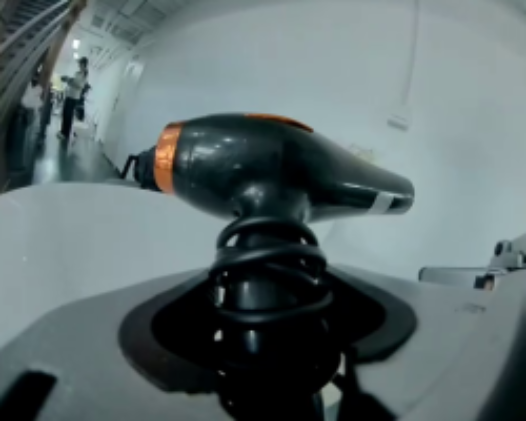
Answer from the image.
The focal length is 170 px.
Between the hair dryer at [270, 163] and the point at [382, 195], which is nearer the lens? The hair dryer at [270, 163], I think.
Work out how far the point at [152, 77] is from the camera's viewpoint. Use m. The depth is 1.447 m.
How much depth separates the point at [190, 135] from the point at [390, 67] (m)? Close to 0.414 m.
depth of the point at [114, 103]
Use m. Approximately 2.096 m.
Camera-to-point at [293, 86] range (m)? Roughly 0.746 m from the viewpoint.
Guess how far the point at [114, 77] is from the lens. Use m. I'd estimate 2.223 m.
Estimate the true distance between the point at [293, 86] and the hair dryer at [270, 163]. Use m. It comes to 0.906 m.
